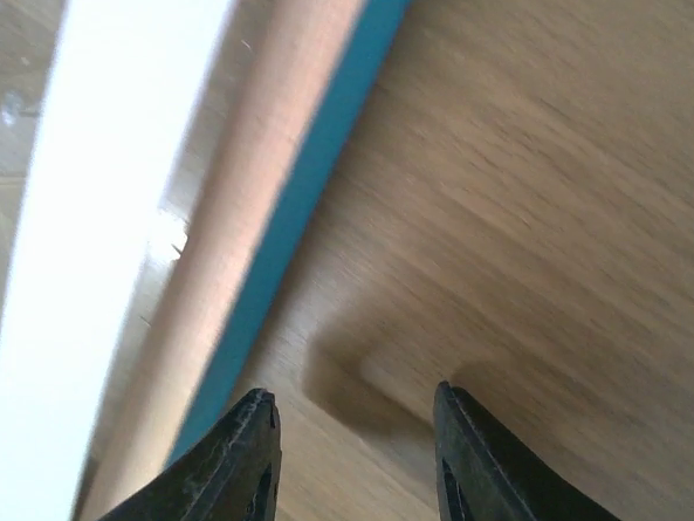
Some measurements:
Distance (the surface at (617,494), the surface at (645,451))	1.1 centimeters
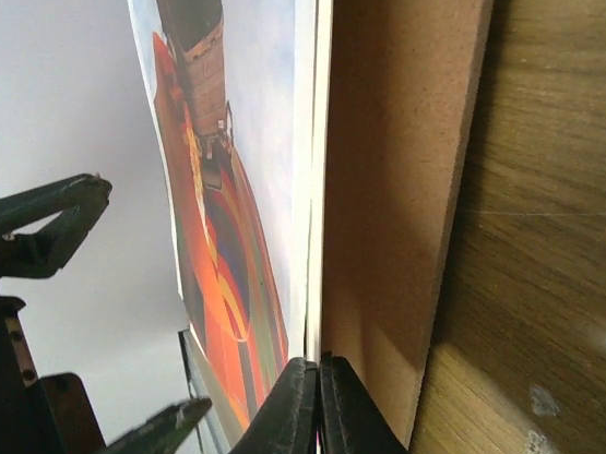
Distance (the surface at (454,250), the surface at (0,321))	20.6 centimeters
